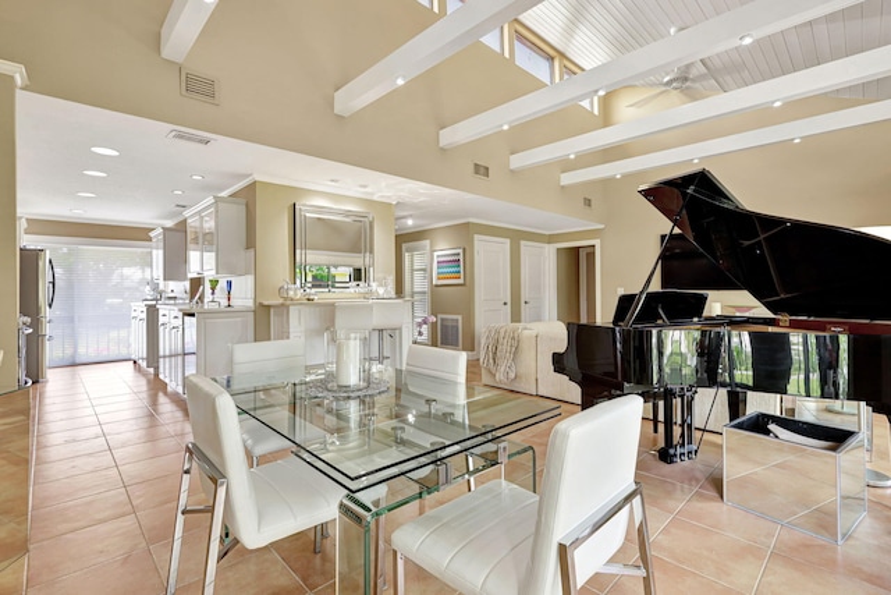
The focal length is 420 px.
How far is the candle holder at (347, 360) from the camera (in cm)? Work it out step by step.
Endpoints: (346, 330), (346, 392)
Actual size ≈ 28.7 cm
Size in the image = 392 - 330 = 62 px
Depth = focal length · actual size / size in the image = 420 · 28.7 / 62 = 194.4 cm
